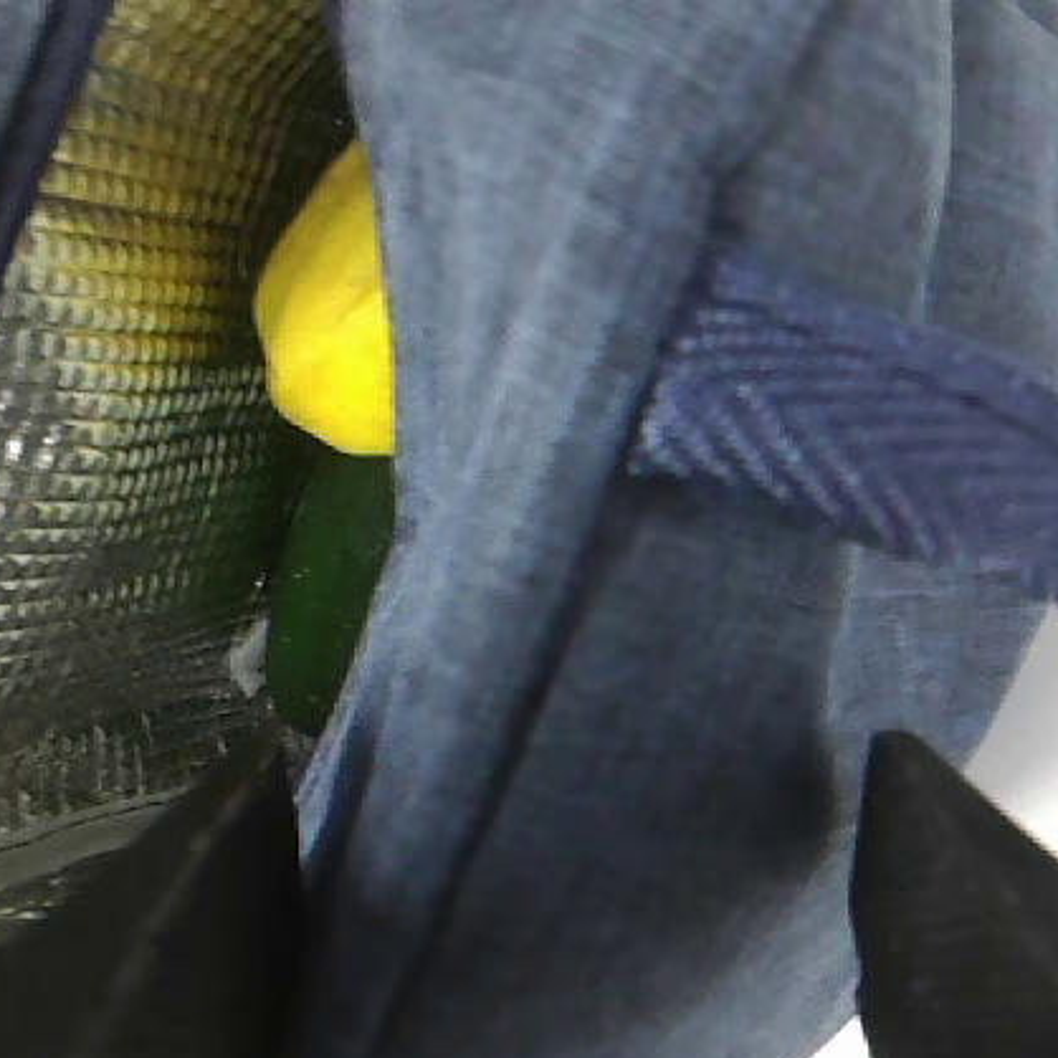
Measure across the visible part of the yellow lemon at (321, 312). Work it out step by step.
Actual size ~ 4.6 cm
Edge pixels: (307, 200), (339, 448)
Apparent size = sqrt((339 - 307)**2 + (448 - 200)**2) = 250 px
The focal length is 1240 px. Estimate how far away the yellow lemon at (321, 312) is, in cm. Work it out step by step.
Distance from the camera = focal length * actual size / apparent size = 1240 * 4.6 / 250 = 22.8 cm
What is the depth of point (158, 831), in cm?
9.7
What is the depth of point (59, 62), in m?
0.148
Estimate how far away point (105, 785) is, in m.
0.265
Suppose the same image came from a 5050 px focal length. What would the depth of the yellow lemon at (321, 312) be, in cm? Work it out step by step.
Distance from the camera = focal length * actual size / apparent size = 5050 * 4.6 / 250 = 92.9 cm
